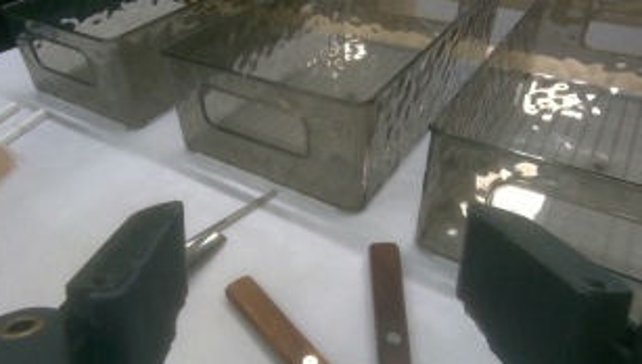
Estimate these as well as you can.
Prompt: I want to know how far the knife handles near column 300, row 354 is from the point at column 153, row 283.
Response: about 137 mm

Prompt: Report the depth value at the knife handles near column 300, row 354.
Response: about 196 mm

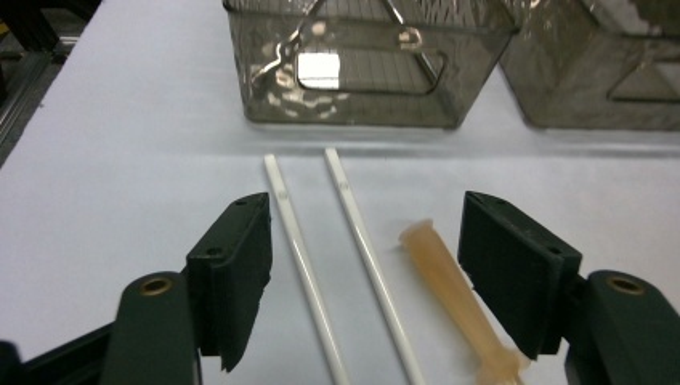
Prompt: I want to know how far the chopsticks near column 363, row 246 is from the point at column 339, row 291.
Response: about 28 mm

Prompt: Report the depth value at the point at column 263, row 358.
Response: about 155 mm

